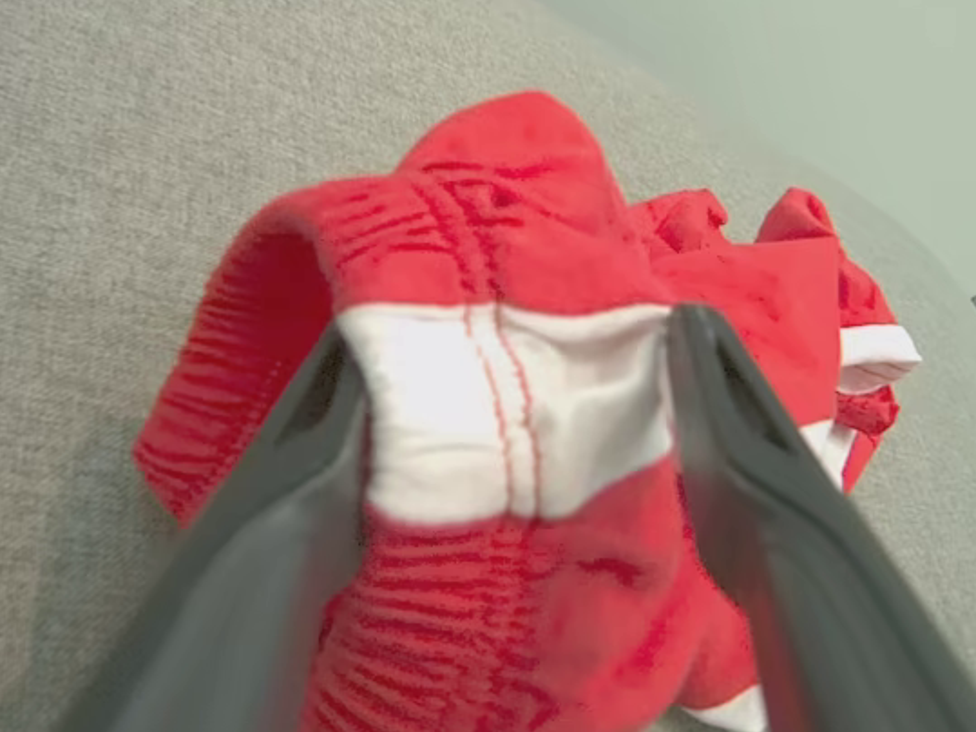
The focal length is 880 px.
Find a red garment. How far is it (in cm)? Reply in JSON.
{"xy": [529, 622], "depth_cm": 9.5}
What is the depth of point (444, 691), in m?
0.094
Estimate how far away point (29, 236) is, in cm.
16.1
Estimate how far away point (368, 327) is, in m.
0.093
